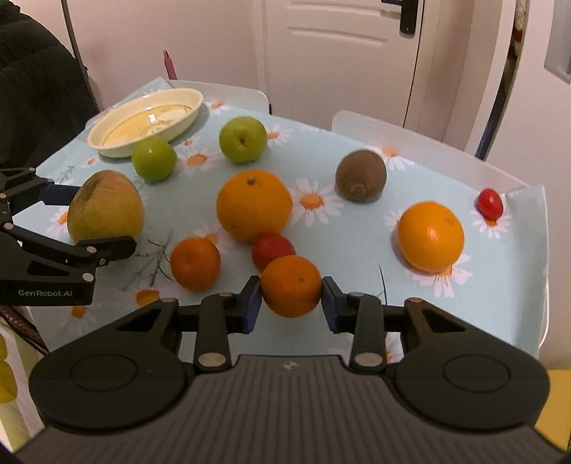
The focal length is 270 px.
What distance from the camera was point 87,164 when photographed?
0.323 meters

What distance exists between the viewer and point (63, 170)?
1.046 ft

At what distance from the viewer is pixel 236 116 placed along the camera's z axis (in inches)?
14.88

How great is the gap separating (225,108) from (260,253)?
303 mm

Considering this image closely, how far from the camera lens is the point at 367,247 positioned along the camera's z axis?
21.7 centimetres

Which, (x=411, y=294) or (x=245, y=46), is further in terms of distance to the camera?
(x=245, y=46)

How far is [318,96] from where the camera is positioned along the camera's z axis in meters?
1.230

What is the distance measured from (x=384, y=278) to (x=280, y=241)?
8.6cm

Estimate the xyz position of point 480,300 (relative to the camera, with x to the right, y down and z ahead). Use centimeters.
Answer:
(16.0, 6.6, 17.4)

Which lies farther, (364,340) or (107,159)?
(107,159)

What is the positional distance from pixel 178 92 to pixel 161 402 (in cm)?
48.4

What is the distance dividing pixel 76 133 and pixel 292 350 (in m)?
0.766

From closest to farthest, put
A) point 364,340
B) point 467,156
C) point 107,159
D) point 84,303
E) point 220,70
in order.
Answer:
point 364,340, point 84,303, point 467,156, point 107,159, point 220,70

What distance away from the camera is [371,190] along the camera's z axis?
232mm

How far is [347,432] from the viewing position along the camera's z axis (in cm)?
3.6

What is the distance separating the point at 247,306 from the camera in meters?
0.099

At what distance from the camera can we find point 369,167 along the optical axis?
236 mm

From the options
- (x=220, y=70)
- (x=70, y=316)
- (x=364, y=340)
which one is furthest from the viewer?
(x=220, y=70)

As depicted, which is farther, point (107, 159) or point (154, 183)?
point (107, 159)

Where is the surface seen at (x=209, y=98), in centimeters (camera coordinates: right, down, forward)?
(-13.9, -21.4, 41.1)

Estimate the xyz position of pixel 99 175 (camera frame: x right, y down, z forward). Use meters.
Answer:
(-0.150, -0.037, 0.169)

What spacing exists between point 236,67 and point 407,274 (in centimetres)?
131.5

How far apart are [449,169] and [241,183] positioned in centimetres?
23.7
